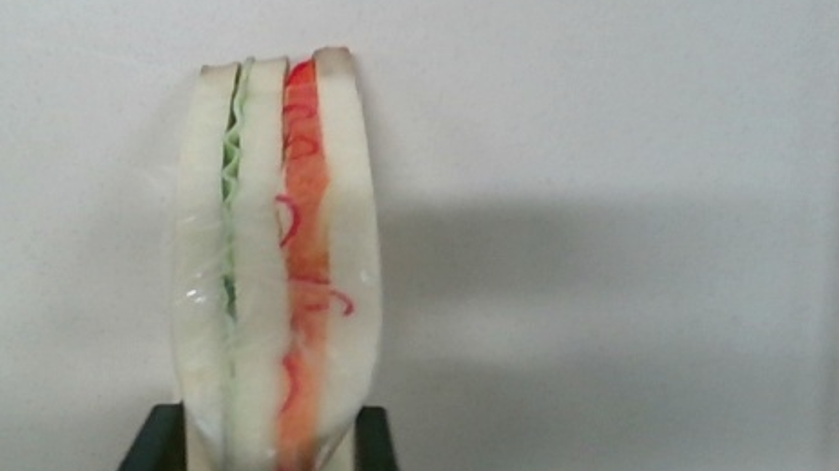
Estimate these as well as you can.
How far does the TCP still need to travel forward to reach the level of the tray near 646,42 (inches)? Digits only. 2.6
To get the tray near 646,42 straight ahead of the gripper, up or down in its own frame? up
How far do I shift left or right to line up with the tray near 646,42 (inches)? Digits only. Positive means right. 4.4
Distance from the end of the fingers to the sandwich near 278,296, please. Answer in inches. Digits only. 1.4
